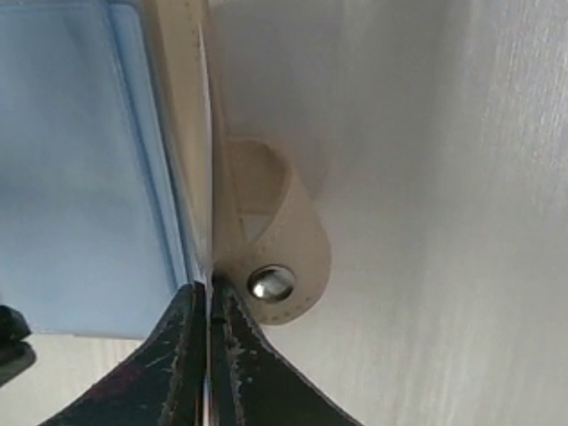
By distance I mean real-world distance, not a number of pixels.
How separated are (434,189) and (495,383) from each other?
5.6 centimetres

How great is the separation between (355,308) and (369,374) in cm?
2.2

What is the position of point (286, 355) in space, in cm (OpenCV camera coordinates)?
(0.0, 3.8, 19.3)

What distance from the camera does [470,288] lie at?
0.167 m

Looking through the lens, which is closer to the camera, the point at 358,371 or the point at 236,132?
the point at 236,132

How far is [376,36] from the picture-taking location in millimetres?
144

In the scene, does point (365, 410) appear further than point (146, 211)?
Yes

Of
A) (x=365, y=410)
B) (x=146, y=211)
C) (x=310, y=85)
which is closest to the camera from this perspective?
(x=310, y=85)

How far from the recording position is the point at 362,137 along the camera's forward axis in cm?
15.5

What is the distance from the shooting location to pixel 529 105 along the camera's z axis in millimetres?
143

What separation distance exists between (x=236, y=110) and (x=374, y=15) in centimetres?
3.8

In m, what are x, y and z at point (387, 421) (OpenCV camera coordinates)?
(0.028, 0.057, 0.195)

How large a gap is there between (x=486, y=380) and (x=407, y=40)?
8.8cm

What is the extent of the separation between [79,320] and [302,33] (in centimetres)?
10.5

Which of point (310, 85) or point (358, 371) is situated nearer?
point (310, 85)

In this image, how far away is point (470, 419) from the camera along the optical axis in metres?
0.187

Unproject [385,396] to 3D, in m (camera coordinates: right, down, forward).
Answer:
(0.027, 0.049, 0.191)

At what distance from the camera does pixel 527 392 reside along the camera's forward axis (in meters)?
0.178

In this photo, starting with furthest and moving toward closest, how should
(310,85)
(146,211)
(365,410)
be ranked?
(365,410), (146,211), (310,85)

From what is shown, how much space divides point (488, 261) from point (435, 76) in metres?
0.045

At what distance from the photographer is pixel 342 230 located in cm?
16.8

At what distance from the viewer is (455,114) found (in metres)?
0.148

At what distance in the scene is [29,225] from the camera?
0.184 m
